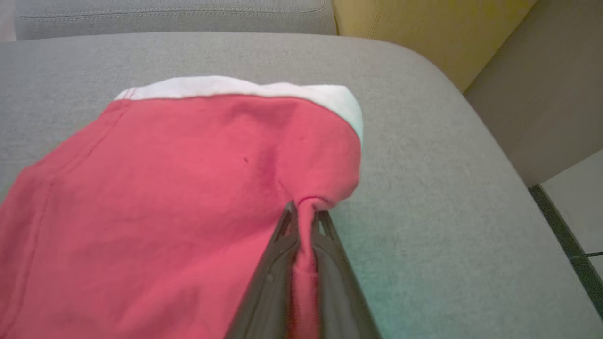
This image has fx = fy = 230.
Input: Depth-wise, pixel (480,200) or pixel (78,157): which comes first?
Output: Pixel (78,157).
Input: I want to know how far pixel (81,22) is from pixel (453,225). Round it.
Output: 57 cm.
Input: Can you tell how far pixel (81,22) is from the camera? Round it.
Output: 34 cm.
